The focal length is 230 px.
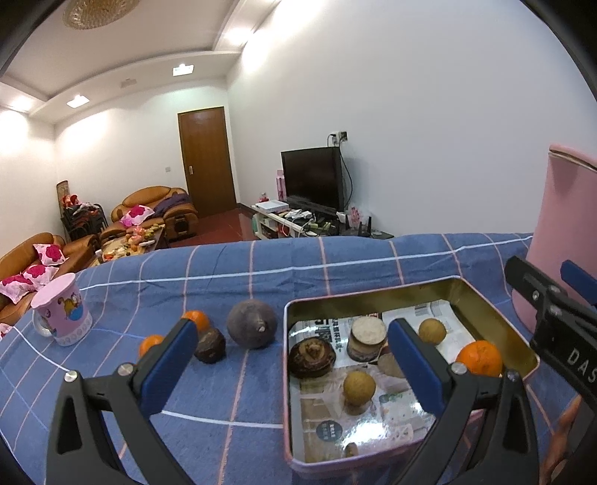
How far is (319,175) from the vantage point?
1.582 metres

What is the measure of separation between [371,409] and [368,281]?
14.6 cm

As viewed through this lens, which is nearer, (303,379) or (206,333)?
(303,379)

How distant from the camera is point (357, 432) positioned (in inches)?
4.87

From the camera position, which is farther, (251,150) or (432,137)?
(251,150)

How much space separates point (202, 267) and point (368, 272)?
0.691 ft

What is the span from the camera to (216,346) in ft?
0.649

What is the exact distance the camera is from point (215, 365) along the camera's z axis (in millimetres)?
197

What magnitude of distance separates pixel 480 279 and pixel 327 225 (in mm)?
1242

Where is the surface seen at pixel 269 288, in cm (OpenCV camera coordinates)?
(-2.6, 3.9, 26.1)

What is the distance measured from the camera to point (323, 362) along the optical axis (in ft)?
0.571

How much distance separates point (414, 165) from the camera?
1.022m

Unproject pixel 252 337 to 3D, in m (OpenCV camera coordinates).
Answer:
(-0.036, 0.076, 0.198)

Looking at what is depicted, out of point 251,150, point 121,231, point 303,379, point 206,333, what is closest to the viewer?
point 303,379

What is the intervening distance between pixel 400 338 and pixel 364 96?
1521 millimetres

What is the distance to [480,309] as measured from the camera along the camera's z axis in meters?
0.170

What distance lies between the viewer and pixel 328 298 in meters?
0.213

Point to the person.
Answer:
[565,425]
